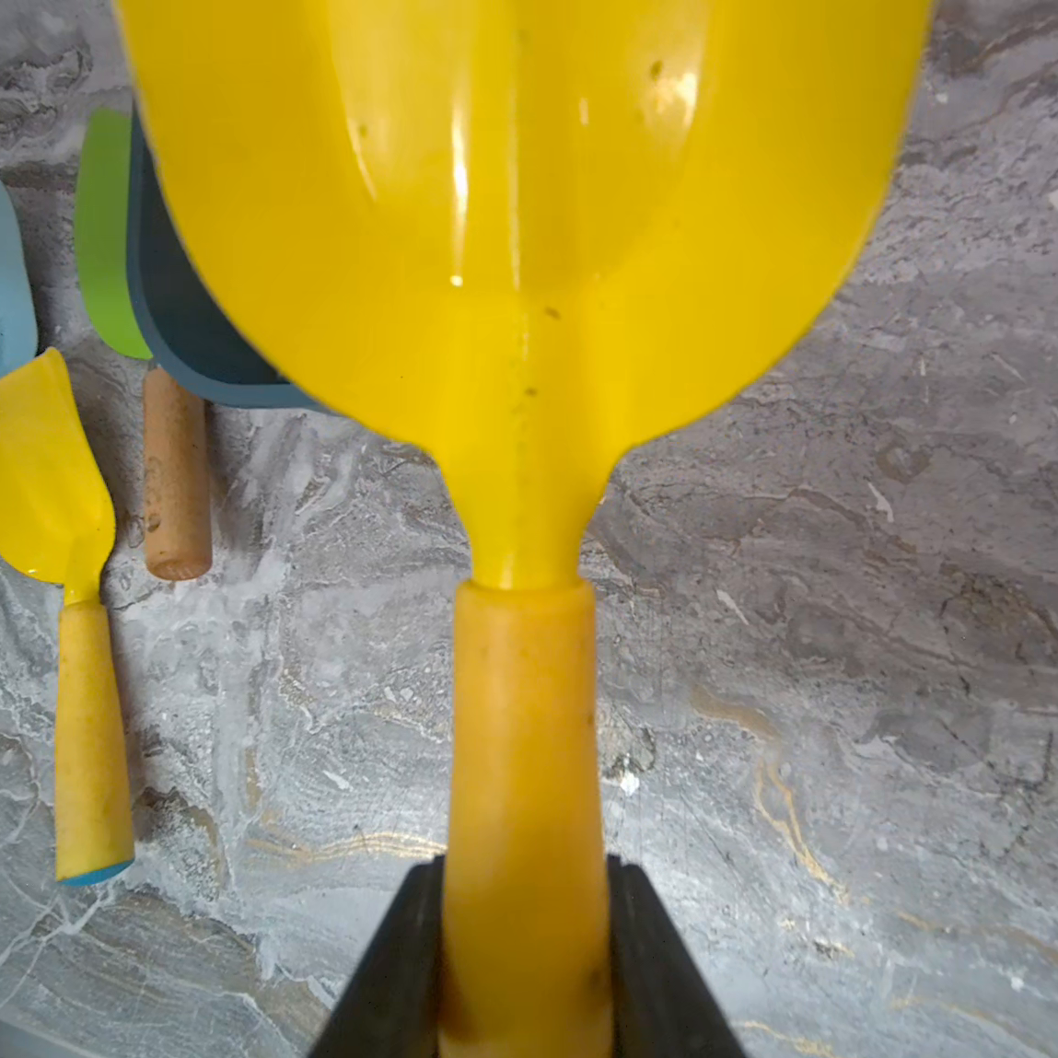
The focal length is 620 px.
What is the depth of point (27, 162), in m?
0.30
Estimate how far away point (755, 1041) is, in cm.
19.6
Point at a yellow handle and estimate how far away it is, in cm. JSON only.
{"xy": [526, 884], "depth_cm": 6.9}
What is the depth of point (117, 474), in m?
0.28
